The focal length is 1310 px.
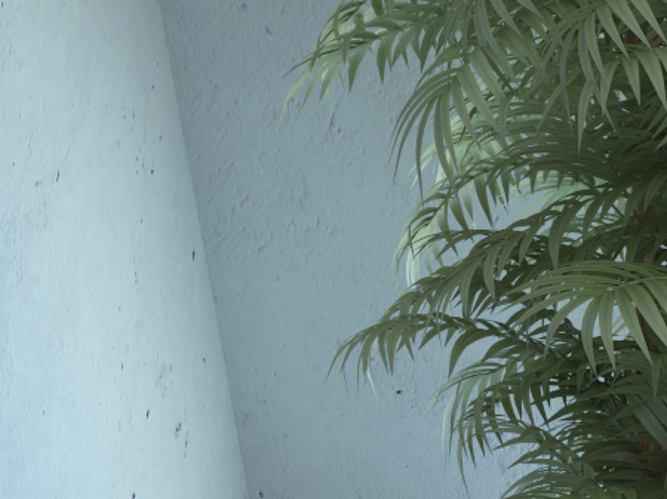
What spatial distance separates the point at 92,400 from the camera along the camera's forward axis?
236 cm

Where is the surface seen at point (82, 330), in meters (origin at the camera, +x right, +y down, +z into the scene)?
(-0.44, 0.14, 2.30)

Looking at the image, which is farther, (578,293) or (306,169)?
(306,169)

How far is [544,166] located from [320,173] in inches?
45.2

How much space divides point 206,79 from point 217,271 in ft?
1.56

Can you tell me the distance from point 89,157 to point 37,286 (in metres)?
0.28

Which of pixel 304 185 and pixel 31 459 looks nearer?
pixel 31 459

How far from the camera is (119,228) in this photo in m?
2.42

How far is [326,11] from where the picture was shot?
8.03ft

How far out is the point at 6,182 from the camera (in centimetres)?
201

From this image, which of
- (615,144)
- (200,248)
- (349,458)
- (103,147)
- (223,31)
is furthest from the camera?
(349,458)

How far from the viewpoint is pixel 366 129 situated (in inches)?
101

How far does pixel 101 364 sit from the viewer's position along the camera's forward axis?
2.39m

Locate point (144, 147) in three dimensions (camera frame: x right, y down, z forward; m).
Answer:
(-0.36, -0.20, 2.51)

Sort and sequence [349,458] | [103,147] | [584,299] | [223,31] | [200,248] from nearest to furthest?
[584,299] < [103,147] < [223,31] < [200,248] < [349,458]

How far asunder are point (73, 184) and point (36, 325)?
258mm

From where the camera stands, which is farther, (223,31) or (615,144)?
(223,31)

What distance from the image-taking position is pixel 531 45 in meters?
1.36

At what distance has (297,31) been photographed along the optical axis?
2.49m

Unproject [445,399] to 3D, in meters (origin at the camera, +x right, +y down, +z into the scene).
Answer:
(0.24, 0.33, 2.91)

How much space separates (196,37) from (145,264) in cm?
45

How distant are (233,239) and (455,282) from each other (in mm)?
1402

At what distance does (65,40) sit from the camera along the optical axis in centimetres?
217
